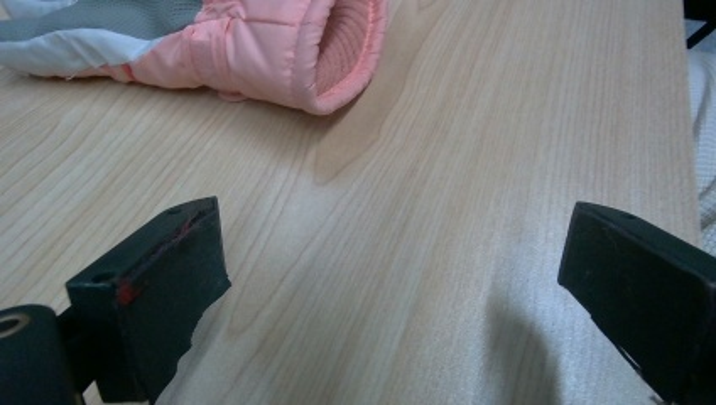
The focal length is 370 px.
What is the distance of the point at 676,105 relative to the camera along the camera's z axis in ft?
0.497

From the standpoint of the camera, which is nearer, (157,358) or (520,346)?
(157,358)

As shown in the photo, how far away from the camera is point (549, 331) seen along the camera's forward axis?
105 millimetres

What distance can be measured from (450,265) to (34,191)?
0.164 m

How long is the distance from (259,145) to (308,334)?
8.1 cm

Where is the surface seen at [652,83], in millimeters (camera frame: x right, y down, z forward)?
(129, -52, 159)

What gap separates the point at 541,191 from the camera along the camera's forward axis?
5.18 inches

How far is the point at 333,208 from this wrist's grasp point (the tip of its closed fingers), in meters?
0.027

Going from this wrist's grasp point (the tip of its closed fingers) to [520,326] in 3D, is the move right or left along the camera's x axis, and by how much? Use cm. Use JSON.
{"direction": "right", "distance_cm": 3.8}

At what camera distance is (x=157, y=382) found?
68 millimetres

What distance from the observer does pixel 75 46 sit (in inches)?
6.53

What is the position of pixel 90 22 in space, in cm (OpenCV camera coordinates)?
(-12.0, -8.0, 16.2)

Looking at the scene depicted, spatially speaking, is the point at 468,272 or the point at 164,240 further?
the point at 468,272

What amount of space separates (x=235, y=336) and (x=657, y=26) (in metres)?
0.238

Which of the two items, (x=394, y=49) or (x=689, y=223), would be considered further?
(x=394, y=49)

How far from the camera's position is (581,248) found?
0.082 metres

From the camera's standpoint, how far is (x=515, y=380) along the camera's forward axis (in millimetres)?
99

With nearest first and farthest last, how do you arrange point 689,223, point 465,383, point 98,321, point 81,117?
point 98,321, point 465,383, point 689,223, point 81,117

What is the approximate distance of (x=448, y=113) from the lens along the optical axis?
6.16 inches

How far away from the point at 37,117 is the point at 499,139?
210mm

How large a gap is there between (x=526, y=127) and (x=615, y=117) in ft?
0.123

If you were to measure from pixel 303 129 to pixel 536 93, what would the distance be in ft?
0.338

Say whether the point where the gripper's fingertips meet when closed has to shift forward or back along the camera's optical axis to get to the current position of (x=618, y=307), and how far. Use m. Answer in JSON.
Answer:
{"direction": "back", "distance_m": 0.040}

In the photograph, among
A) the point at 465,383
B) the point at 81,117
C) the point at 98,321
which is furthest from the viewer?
the point at 81,117

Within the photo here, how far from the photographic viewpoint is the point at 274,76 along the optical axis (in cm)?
13.6

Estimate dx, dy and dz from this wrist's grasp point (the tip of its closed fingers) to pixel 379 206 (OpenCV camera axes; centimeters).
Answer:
(-0.2, -0.6, 1.9)

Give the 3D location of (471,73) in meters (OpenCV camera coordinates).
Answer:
(0.053, -0.061, 0.171)
